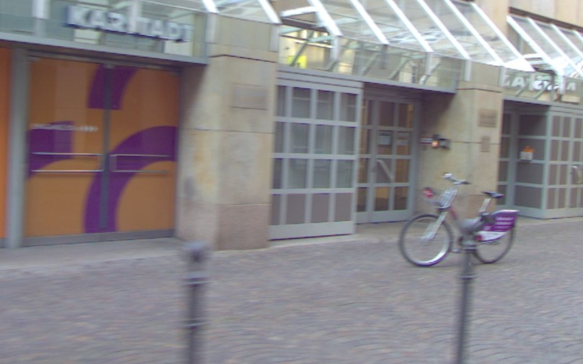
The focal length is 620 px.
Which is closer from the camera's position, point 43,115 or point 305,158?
point 43,115

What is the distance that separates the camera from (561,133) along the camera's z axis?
45.7 ft

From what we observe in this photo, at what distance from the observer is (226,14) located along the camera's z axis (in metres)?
7.56

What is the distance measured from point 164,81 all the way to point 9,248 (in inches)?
115

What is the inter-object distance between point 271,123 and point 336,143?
53.7 inches

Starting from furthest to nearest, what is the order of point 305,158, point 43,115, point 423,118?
point 423,118, point 305,158, point 43,115

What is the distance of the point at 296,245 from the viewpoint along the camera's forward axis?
8.38 meters

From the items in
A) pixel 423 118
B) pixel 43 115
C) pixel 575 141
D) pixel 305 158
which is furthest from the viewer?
pixel 575 141

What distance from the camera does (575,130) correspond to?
564 inches

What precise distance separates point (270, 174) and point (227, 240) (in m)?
1.36

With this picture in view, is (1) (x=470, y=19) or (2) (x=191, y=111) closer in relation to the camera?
(2) (x=191, y=111)

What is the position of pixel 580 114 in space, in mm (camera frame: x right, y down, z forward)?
(6403, -1465, 14495)

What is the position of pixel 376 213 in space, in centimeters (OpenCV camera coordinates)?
(150, 54, 1140)

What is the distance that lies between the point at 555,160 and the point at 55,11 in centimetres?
1112

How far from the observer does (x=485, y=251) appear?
845 centimetres

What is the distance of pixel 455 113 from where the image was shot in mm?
11185

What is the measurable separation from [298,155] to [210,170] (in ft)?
6.07

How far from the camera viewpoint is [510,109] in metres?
13.9

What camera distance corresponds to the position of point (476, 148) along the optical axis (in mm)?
11282

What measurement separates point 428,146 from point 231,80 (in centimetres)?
511

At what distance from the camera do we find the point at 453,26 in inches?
430

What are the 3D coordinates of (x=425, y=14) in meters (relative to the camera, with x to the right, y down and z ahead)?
(1.97, -2.40, 9.35)

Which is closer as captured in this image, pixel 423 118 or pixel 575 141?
pixel 423 118
